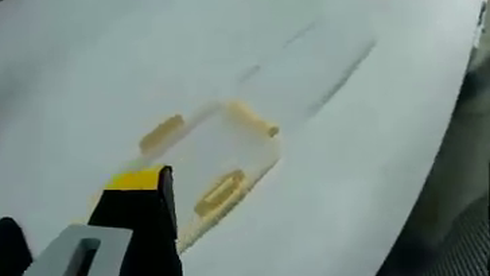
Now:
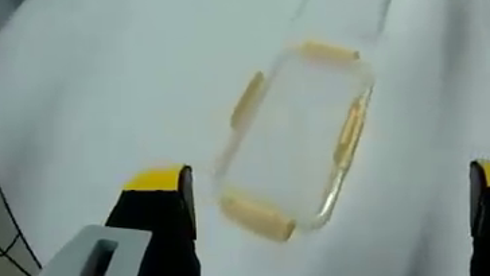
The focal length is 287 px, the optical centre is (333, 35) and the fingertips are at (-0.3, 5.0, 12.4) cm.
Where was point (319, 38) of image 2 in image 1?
[247, 104]
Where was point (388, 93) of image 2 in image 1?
[284, 175]
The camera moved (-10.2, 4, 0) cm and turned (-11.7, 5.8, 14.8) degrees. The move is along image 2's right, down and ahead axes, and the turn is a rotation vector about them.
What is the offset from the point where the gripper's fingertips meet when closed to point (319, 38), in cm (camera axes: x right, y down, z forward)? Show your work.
In image 1: (247, 104)
Lens distortion: small
Corrected for the turn = (247, 104) rotated by (11.7, -5.8, -14.8) degrees = (231, 69)
Parallax in x = 231 - 319 = -88 px
Pixels from centre = 231 - 333 = -102 px
Depth = (focal length * move right - pixels from centre * move ahead) / parallax = (287 * (-10.2) - (-102) * 0) / (-88) = (-2927.4 - 0) / (-88) = -2927.4 / (-88) = 33.3 cm
Right of the camera = (x - centre x) * depth / focal length = (319 - 333) * 33.3 / 287 = -1.6 cm
Down from the camera = (y - centre y) * depth / focal length = (38 - 35) * 33.3 / 287 = 0.3 cm
From the fingertips = (right, down, depth) - fingertips = (-1.6, 0.3, 33.3) - (-0.3, 5.0, 12.4) = (-1.3, -4.7, 20.9) cm
Would the fingertips close on that exact spot? no
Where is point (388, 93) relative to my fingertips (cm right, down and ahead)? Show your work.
In image 1: (284, 175)
Lens distortion: large, but it has little effect on this depth
Corrected for the turn = (284, 175) rotated by (11.7, -5.8, -14.8) degrees = (287, 121)
Parallax in x = 287 - 388 = -101 px
Pixels from centre = 287 - 333 = -46 px
Depth = (focal length * move right - pixels from centre * move ahead) / parallax = (287 * (-10.2) - (-46) * 0) / (-101) = (-2927.4 - 0) / (-101) = -2927.4 / (-101) = 29.0 cm
Right of the camera ~ 5.8 cm
Down from the camera ~ 6.1 cm
From the fingertips = (right, down, depth) - fingertips = (5.8, 6.1, 29.0) - (-0.3, 5.0, 12.4) = (6.1, 1.1, 16.6) cm
Would the fingertips close on that exact spot? no
